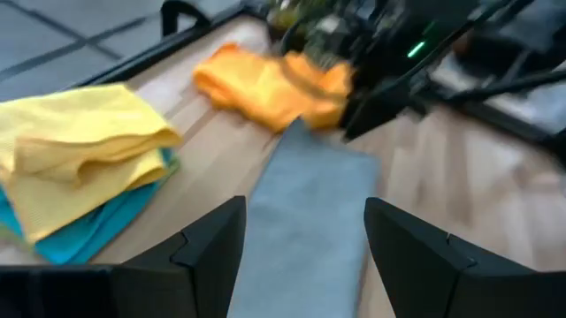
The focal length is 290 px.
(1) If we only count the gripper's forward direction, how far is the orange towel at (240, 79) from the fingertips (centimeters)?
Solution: 39.7 centimeters
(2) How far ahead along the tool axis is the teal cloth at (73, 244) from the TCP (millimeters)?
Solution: 104 millimeters
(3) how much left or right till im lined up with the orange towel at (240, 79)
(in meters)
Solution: 0.084 meters to the left
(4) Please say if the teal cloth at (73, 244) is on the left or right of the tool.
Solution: Left
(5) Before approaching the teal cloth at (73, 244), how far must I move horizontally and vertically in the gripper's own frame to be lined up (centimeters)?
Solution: 18.9 centimeters to the left, then 9.2 centimeters down
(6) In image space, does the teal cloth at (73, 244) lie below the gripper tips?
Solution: Yes
